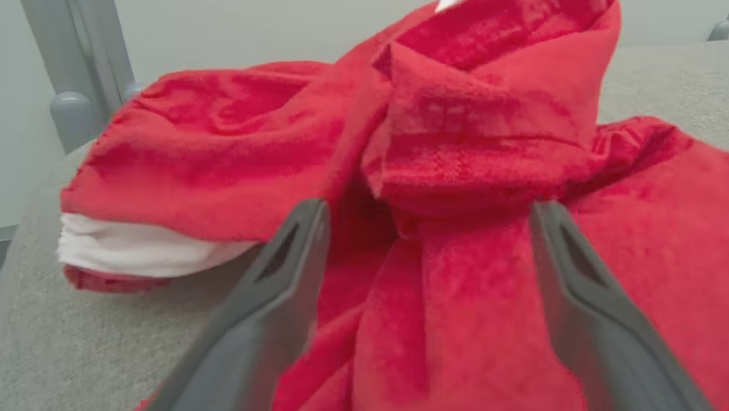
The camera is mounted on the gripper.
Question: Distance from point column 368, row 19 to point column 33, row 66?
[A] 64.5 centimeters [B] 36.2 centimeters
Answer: B

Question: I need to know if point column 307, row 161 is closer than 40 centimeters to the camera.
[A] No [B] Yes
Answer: B

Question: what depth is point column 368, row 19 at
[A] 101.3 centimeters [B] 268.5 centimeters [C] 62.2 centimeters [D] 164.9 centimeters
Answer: C

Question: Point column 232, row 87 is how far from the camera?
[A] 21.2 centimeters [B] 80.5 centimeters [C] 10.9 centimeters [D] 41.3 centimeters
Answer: A

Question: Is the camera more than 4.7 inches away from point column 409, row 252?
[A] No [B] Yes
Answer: B

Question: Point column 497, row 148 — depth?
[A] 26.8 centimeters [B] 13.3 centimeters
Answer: B

